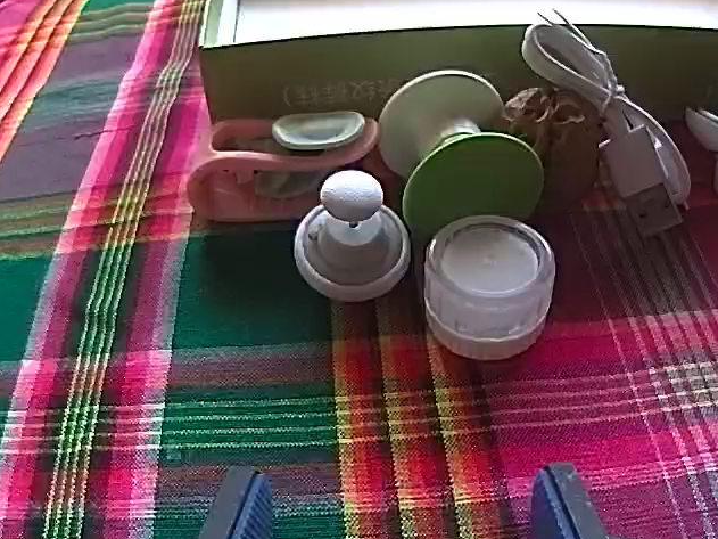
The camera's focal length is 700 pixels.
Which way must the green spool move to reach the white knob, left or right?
left

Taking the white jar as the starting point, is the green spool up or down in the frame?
up

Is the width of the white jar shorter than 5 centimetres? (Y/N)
Y

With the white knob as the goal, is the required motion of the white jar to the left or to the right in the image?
left

